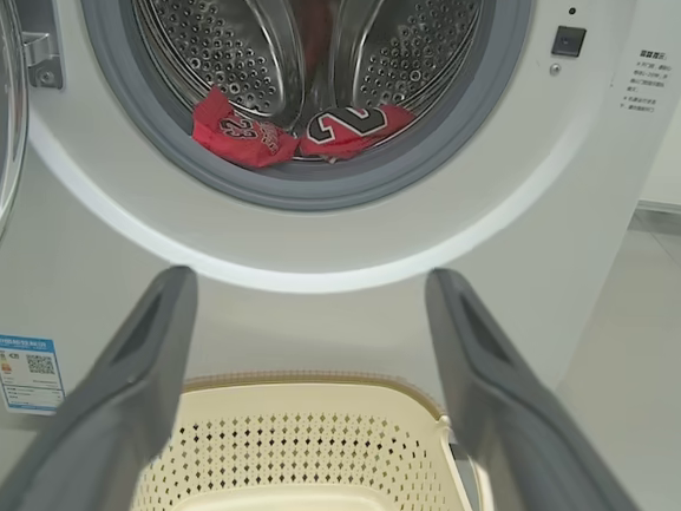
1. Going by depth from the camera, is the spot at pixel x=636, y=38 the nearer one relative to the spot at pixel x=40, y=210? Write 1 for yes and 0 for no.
1
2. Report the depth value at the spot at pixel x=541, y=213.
about 477 millimeters
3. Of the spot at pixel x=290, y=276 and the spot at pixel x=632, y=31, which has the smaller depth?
the spot at pixel x=632, y=31
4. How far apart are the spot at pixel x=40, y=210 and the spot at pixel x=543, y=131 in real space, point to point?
about 408 millimeters
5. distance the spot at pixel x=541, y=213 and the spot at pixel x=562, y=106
about 87 millimeters
